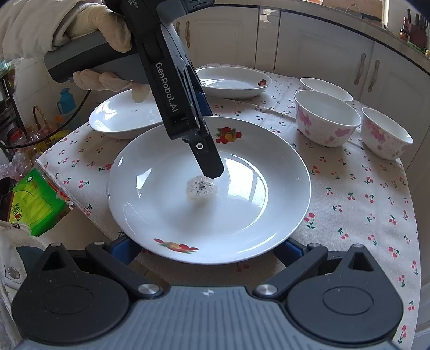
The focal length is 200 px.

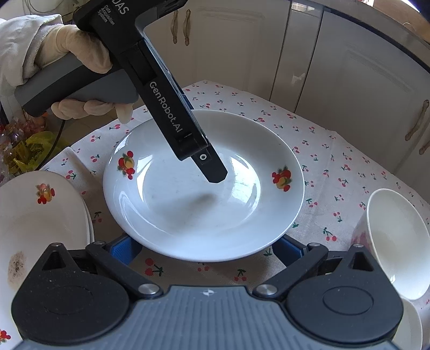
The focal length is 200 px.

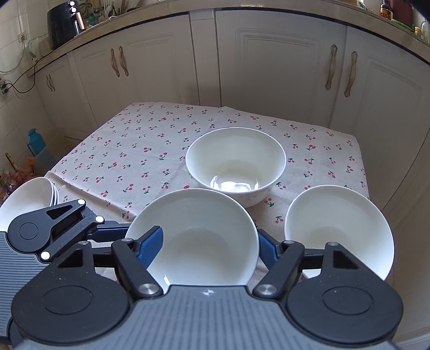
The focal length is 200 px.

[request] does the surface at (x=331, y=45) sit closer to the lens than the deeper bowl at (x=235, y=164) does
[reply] no
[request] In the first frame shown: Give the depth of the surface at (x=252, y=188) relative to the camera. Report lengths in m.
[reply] 0.175
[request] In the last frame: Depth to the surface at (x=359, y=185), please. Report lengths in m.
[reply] 0.227
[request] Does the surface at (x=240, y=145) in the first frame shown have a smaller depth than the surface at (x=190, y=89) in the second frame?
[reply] yes
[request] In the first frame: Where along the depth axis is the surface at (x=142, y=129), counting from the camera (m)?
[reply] 0.231
